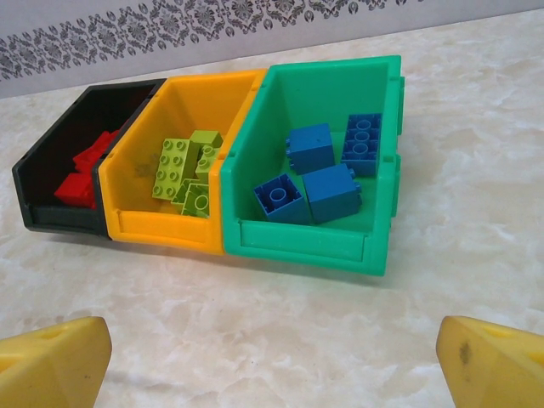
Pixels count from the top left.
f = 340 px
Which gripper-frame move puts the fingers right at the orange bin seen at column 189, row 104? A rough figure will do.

Left: 9 centimeters; up: 1 centimeter; forward: 32 centimeters.

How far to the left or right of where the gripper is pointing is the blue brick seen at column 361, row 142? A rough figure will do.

Right: 8 centimeters.

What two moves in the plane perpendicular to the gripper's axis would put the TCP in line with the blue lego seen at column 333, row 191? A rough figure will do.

Move 5 centimeters right and 3 centimeters down.

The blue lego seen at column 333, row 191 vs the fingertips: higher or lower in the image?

In the image, the blue lego seen at column 333, row 191 appears higher than the fingertips.

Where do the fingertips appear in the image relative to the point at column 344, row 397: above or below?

The fingertips appear above the point at column 344, row 397 in the image.

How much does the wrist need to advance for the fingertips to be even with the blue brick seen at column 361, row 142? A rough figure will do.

23 centimeters.

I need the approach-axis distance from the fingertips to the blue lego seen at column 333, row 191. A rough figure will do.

18 centimeters.

